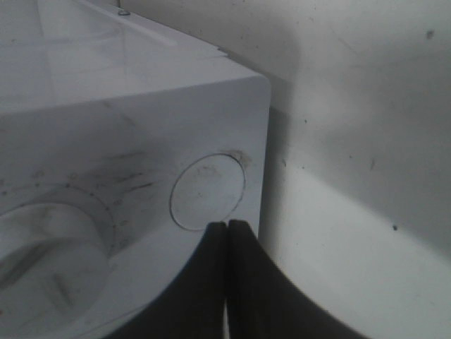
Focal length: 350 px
Tell me the width of the round door button located at 208,192 in the real world. (Unit: centimeters) Tell me briefly.
Answer:
The round door button located at 208,192 measures 3.6 centimeters across.
Please report the distance between the lens and the round door button located at 208,192. (Unit: centimeters) Answer in a sentence.
Answer:
Relative to the camera, the round door button located at 208,192 sits at a depth of 14.5 centimeters.
